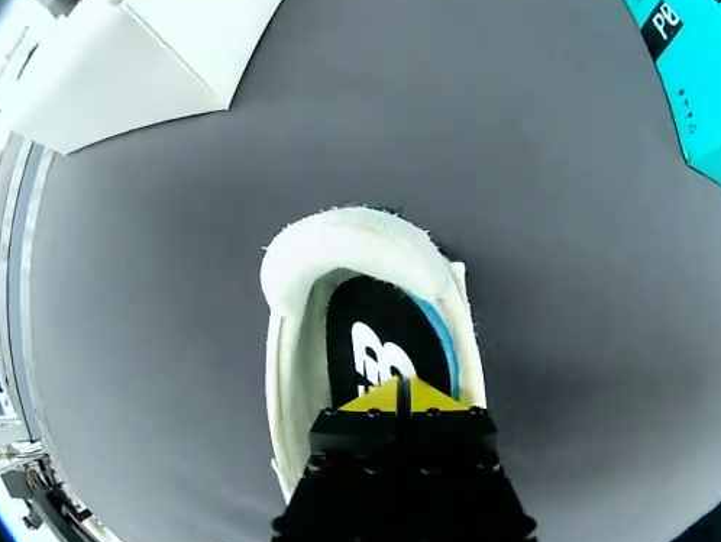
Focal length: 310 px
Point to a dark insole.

(368, 338)

